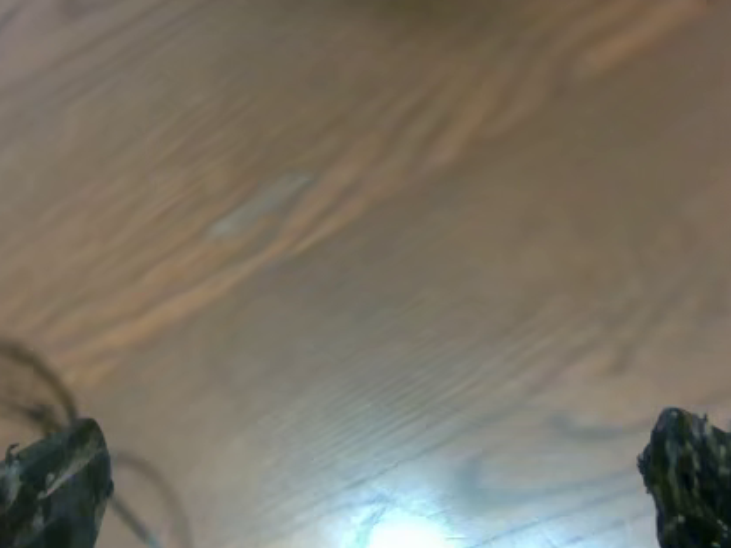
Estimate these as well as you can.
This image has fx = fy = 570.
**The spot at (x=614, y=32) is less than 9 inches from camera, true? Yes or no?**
No

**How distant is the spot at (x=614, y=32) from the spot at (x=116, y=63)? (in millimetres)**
Roughly 361 millimetres in a straight line.

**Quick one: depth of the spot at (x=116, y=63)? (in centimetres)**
42.9 centimetres or so.

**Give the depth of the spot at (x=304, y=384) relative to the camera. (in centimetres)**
It's 40.0 centimetres away.

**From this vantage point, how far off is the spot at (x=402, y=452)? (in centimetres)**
Approximately 38.9 centimetres.

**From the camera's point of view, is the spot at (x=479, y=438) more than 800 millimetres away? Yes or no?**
No

